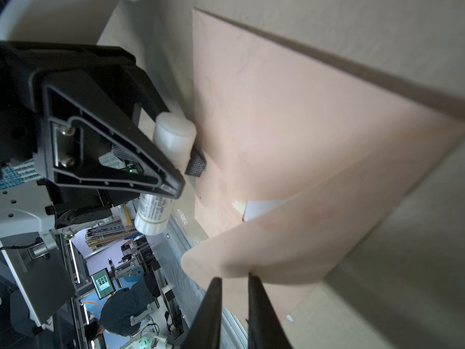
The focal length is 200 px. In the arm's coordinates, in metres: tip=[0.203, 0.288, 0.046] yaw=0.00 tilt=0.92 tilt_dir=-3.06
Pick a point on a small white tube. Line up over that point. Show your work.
Small white tube: at (174, 137)
Where the gripper would land: (245, 281)
Offset right in the picture ≈ -0.063 m
Offset up in the picture ≈ 0.051 m
Picture right, in the arm's axes = (cos(yaw), sin(yaw)) = (cos(0.00), sin(0.00)) = (1.000, 0.000)
Picture up, in the arm's axes = (-sin(yaw), cos(yaw)) = (0.000, 1.000)
Move = offset right * picture right + offset up * picture up = -0.063 * (1.000, 0.000) + 0.051 * (0.000, 1.000) = (-0.063, 0.051) m
Target = tip + move = (0.203, 0.288) + (-0.063, 0.051) = (0.140, 0.339) m
Distance to move = sqrt((-0.063)^2 + 0.051^2) = 0.081 m
Lined up before moving (within 0.02 m)? 0.081 >= 0.02, so no
